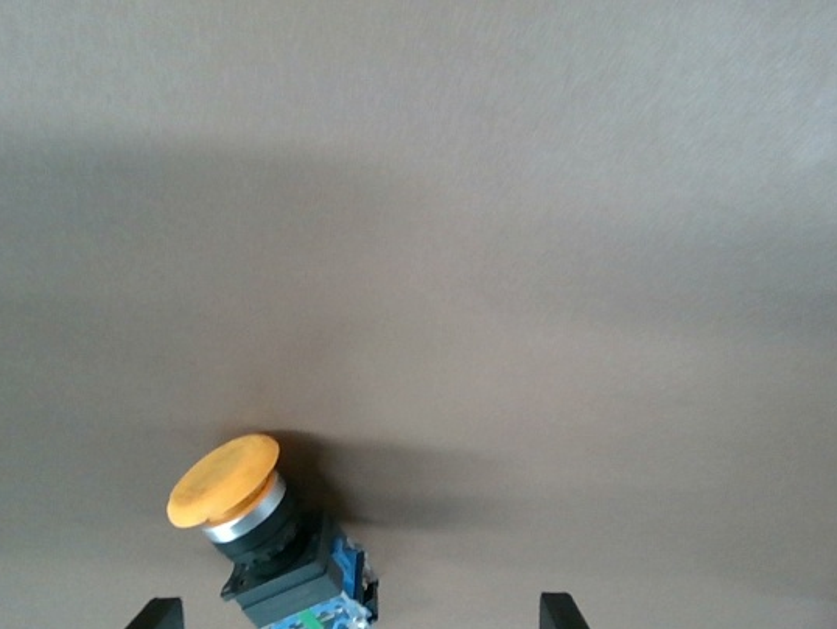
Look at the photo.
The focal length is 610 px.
In this image, the depth of the yellow button at column 231, row 478 is roughly 18.2 cm.
The true length of the yellow button at column 231, row 478, not its pixel size, is 3.8 cm.
